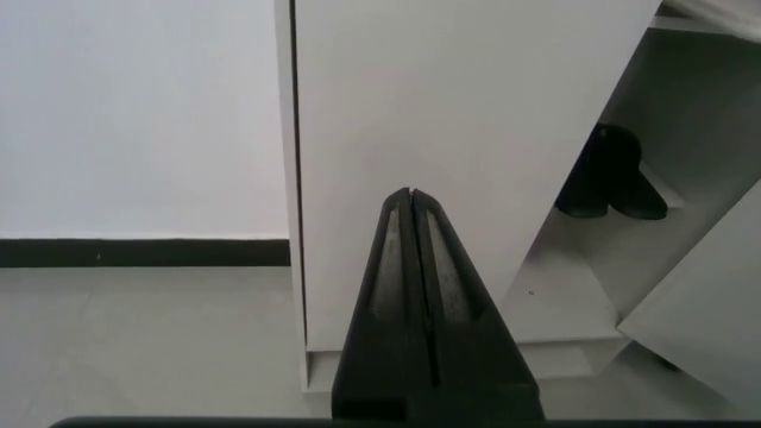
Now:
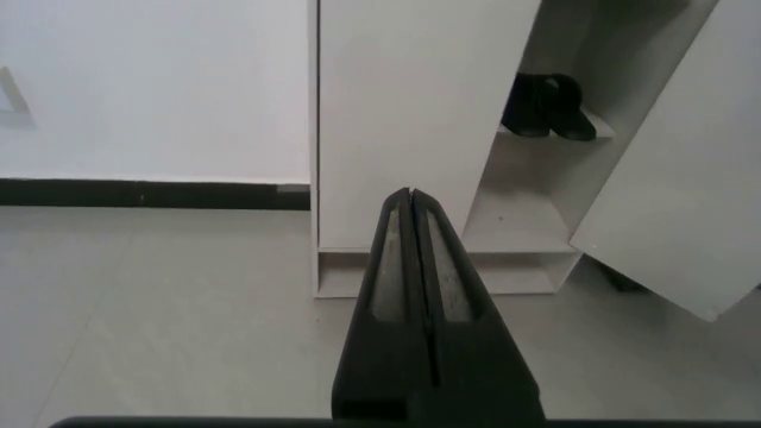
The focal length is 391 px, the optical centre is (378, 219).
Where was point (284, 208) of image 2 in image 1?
[268, 264]
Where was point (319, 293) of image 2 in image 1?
[308, 388]
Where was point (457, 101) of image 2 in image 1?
[492, 190]
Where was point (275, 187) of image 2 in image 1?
[256, 242]
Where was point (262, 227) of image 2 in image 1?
[241, 292]
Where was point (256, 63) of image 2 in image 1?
[228, 105]
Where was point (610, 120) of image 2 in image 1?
[676, 184]
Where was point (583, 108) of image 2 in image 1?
[642, 167]
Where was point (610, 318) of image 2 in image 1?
[661, 409]
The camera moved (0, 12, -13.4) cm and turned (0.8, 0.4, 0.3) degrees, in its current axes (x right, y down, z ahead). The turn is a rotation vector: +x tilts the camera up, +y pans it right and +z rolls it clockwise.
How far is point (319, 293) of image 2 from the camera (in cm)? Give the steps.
In image 1: (308, 388)
Lens distortion: small
With the camera's turn undone = (308, 388) rotated by (-0.8, -0.4, -0.3) degrees = (306, 395)
Parallax in y = 395 - 293 = 102 px
Pixels from centre = 395 - 219 = 176 px
Depth = (focal length * move down - pixels from centre * move ahead) / parallax = (391 * 12 - 176 * (-13.4)) / 102 = (4692 - (-2358.4)) / 102 = 7050.4 / 102 = 69.1 cm
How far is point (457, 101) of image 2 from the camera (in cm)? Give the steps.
In image 1: (492, 190)
Lens distortion: small
With the camera's turn undone = (492, 190) rotated by (-0.8, -0.4, -0.3) degrees = (489, 195)
Parallax in y = 195 - 101 = 94 px
Pixels from centre = 195 - 219 = -24 px
Depth = (focal length * move down - pixels from centre * move ahead) / parallax = (391 * 12 - (-24) * (-13.4)) / 94 = (4692 - 321.6) / 94 = 4370.4 / 94 = 46.5 cm
